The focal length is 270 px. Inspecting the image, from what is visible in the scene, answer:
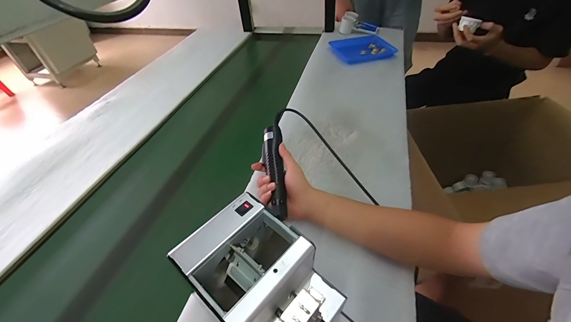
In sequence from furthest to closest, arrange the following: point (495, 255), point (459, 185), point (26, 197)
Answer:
point (459, 185)
point (26, 197)
point (495, 255)

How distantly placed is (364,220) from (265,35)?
105.8 centimetres

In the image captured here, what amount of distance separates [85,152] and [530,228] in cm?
87.3

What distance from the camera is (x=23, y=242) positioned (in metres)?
0.52

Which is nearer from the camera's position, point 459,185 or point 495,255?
point 495,255

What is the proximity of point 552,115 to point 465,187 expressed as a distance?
0.38 meters

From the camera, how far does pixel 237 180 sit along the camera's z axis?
2.852 feet

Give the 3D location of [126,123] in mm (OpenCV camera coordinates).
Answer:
(-458, -108, 782)

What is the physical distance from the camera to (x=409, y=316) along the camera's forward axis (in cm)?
39.2

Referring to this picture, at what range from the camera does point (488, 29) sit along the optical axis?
2.454 ft

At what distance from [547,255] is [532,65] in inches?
34.07

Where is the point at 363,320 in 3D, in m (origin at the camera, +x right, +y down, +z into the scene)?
(0.112, 0.228, 0.388)

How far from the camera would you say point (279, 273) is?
301 millimetres

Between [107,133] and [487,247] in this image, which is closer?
[487,247]

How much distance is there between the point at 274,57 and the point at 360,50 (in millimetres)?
428

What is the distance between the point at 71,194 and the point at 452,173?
127.4 centimetres

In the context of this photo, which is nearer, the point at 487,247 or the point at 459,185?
the point at 487,247

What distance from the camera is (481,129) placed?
3.194 feet

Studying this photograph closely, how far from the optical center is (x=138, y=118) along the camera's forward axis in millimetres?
812

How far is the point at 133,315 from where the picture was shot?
53.8 centimetres

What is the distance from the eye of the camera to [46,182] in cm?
62.5

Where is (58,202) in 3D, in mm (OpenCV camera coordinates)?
(-485, 90, 581)

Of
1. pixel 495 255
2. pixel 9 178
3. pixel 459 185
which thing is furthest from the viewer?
pixel 459 185
